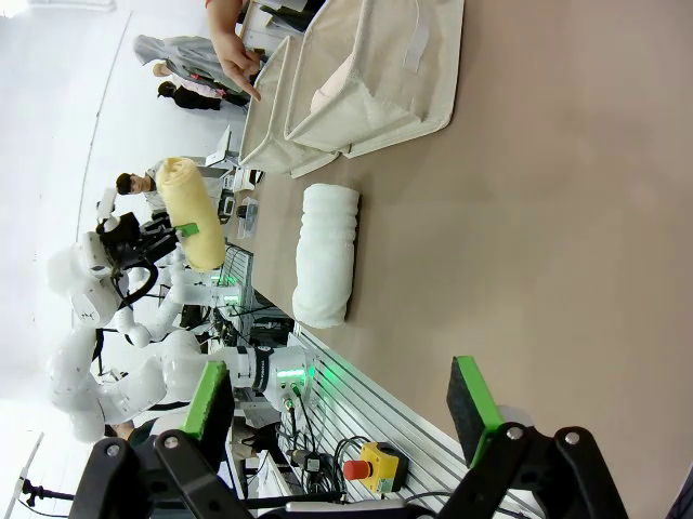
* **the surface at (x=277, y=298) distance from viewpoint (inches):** 36.1
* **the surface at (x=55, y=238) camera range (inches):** 159.1
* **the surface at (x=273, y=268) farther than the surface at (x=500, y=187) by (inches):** 25.3
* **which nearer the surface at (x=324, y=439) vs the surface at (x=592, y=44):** surface at (x=592, y=44)
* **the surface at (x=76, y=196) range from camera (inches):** 165.0
